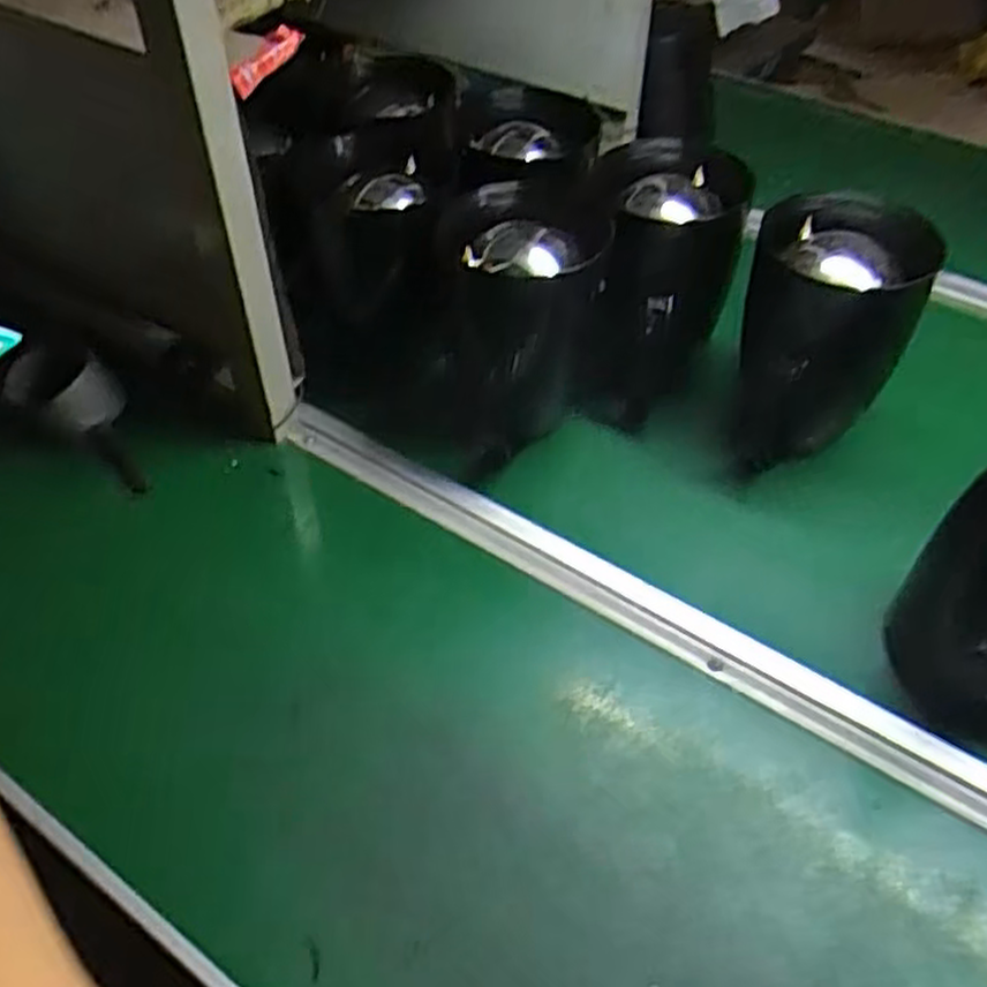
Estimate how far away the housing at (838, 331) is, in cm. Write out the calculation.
Edges: (857, 193), (805, 457)
True size ~ 21.3 cm
Size in pixels = sqrt((857 - 805)**2 + (457 - 193)**2) = 269 px
Focal length ~ 910 px
Distance = focal length * true size / size in pixels = 910 * 21.3 / 269 = 72.1 cm
